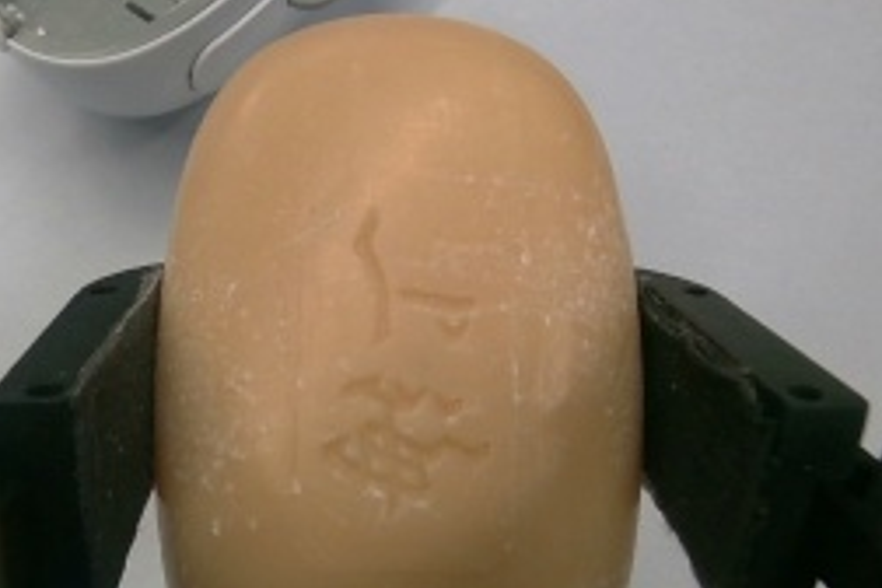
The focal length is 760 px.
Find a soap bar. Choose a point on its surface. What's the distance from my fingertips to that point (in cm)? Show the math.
Where the fingertips would meet: at (376, 307), depth ≈ 10.8 cm
Soap bar: at (400, 365), depth ≈ 7.4 cm
Forward = object depth − fingertip depth = 7.4 − 10.8 = -3.4 cm
Right of the fingertips ≈ 0.1 cm
Down from the fingertips ≈ 0.7 cm
Total distance = √(forward² + right² + down²) = √((-3.4)² + 0.1² + 0.7²) = 3.5 cm
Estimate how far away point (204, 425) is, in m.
0.078
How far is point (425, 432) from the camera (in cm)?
7.3
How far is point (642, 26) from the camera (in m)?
0.232
